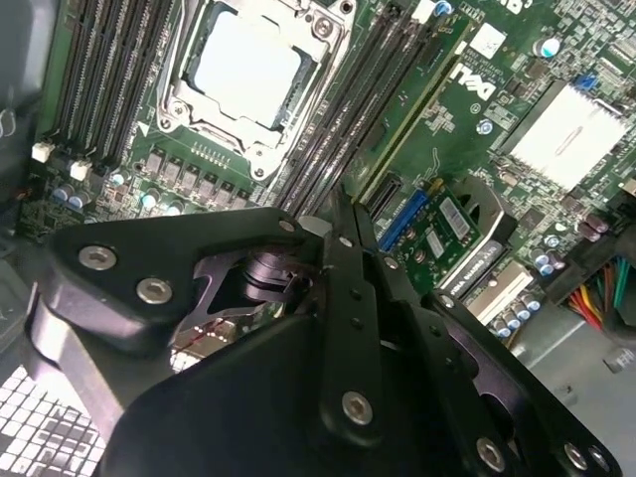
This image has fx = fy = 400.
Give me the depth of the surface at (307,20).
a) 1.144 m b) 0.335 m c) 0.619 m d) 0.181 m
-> d
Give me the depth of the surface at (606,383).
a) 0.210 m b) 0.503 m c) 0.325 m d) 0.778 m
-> a
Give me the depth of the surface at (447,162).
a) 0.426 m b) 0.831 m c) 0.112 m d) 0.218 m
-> d
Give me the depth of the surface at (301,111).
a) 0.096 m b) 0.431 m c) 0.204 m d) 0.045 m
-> c
